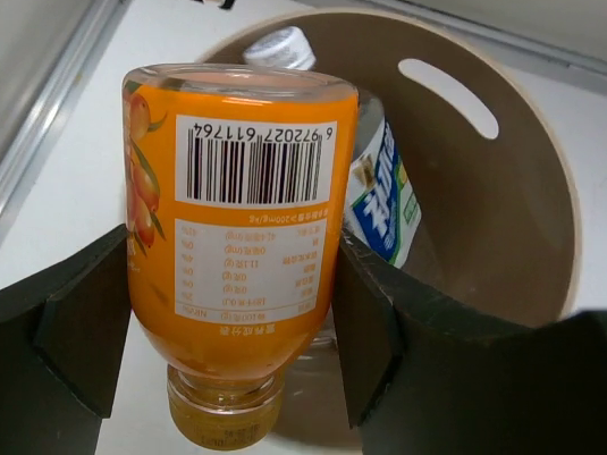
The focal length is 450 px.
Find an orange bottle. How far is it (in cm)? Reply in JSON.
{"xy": [238, 149], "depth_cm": 9.5}
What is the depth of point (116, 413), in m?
0.394
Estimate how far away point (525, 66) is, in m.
0.469
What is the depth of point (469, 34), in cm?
48.6
